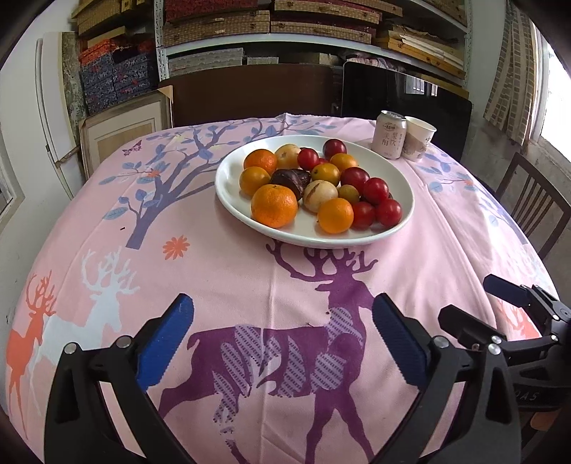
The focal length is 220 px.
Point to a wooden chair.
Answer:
[535, 207]

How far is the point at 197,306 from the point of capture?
171 mm

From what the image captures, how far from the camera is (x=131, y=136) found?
2.844 feet

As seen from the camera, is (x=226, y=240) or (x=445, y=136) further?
(x=445, y=136)

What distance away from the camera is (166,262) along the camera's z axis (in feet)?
0.66

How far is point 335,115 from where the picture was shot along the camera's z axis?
101.7 cm

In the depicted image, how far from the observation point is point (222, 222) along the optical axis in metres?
0.24

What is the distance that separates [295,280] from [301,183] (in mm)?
108

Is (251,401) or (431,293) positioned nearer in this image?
(251,401)

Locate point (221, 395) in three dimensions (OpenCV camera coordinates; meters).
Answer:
(-0.044, 0.115, 0.122)

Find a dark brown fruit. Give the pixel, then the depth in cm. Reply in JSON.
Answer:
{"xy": [290, 178], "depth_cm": 23.0}

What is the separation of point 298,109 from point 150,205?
97.3cm

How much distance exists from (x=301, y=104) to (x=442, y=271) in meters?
1.05

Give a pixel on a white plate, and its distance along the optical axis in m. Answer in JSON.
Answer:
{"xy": [228, 199], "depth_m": 0.229}

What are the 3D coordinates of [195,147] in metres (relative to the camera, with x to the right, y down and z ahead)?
(-0.174, -0.175, 0.393)

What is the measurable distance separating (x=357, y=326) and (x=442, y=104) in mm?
1405

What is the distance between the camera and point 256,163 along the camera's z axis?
270 mm

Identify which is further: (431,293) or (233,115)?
(233,115)

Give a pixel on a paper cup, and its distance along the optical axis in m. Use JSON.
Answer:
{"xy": [420, 142], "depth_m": 0.347}

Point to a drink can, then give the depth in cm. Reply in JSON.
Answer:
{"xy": [388, 139], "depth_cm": 35.5}

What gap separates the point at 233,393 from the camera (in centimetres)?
12.4

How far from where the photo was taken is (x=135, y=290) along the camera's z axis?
175mm
